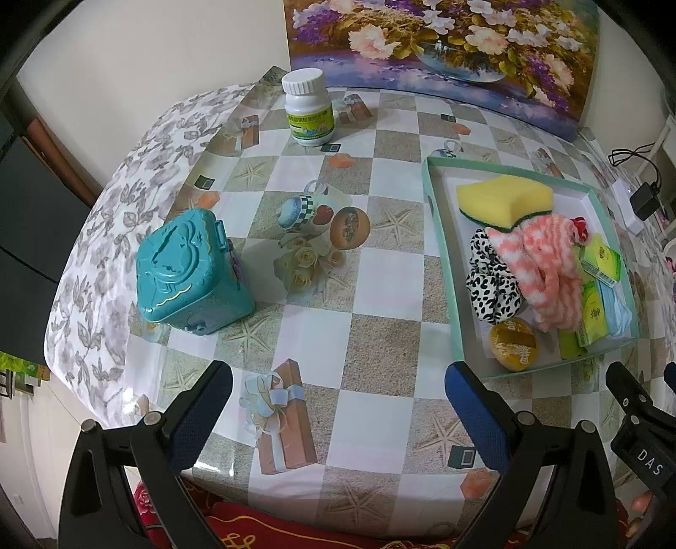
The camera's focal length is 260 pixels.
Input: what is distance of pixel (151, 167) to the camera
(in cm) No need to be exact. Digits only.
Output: 35
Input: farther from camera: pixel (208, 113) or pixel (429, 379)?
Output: pixel (208, 113)
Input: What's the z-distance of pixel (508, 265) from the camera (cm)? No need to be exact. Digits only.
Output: 18
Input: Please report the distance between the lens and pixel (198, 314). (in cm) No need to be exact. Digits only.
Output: 18
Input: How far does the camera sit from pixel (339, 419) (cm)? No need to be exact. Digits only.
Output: 19
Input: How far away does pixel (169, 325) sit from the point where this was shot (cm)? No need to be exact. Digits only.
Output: 24
